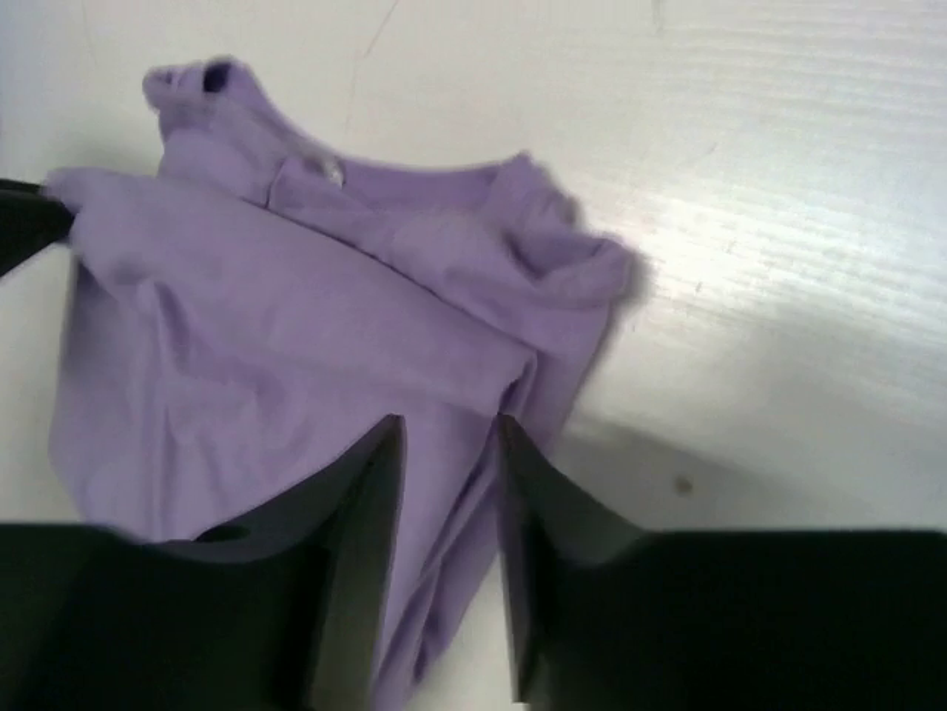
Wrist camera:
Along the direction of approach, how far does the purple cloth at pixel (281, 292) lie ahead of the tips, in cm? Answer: 7.4 cm
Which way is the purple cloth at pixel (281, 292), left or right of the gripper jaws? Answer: Left
